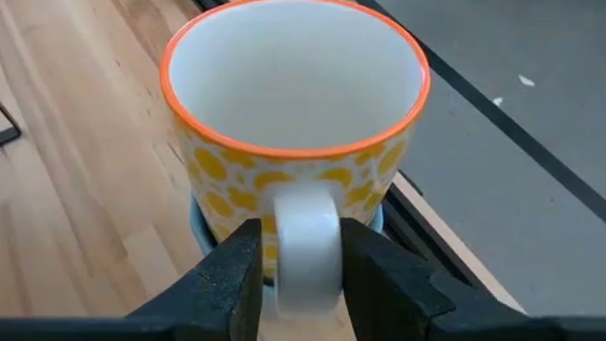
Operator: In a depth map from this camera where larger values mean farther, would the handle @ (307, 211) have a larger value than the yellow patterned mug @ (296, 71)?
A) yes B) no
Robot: B
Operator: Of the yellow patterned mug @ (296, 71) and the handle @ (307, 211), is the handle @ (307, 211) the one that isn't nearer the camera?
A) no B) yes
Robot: A
